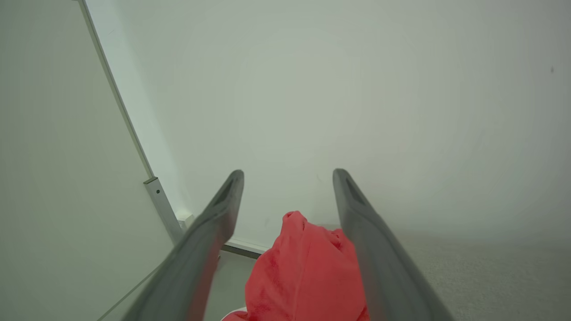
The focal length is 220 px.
Guess how far the point at (105, 193) is from the lens. (in mm) Reply in plain English.
=> 607 mm, roughly.
Please report the distance between the lens and the point at (261, 103). (in mm) Reply in plain English.
=> 533 mm from the camera.
How far apart are the point at (213, 125) and the point at (415, 224) in real space, point to point? (in mm) Reply in plain English.
=> Straight line: 578 mm.
What's the distance to the point at (228, 19) from the camera position? (in mm) Reply in plain English.
=> Close to 487 mm.
depth from camera for the point at (213, 125)
(in mm) Reply in plain English.
=> 620 mm.
